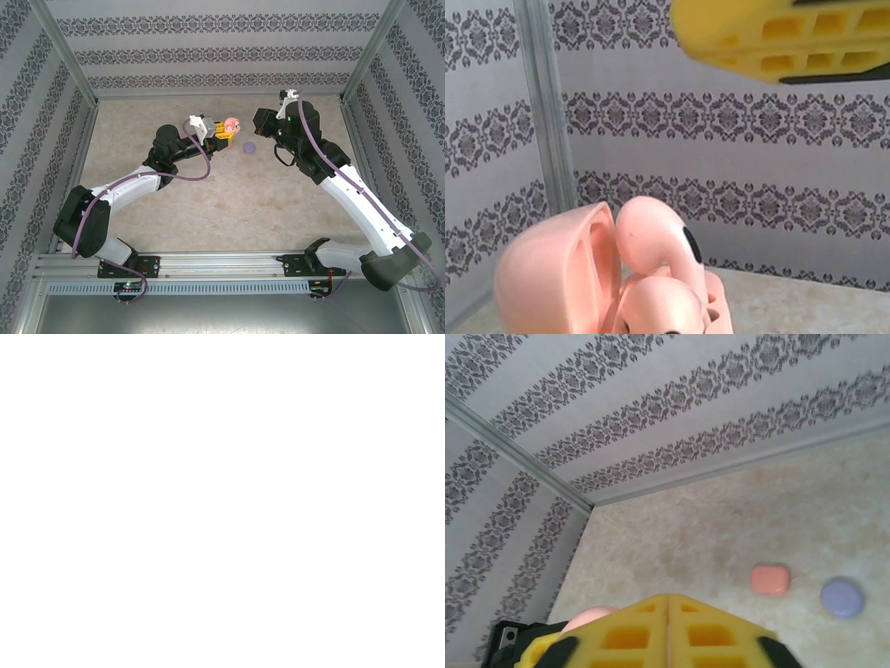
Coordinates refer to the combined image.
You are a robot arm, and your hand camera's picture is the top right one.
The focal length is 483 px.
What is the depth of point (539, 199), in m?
0.81
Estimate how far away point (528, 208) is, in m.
0.78
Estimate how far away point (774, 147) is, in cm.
67.1
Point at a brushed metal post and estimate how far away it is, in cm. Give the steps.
Location: (535, 52)
Edge pixels: (523, 54), (553, 49)
Apparent size = √((553 - 523)² + (54 - 49)²) = 30 px
Actual size ≈ 4.6 cm
Distance = focal length × actual size / apparent size = 483 × 4.6 / 30 = 74.1 cm
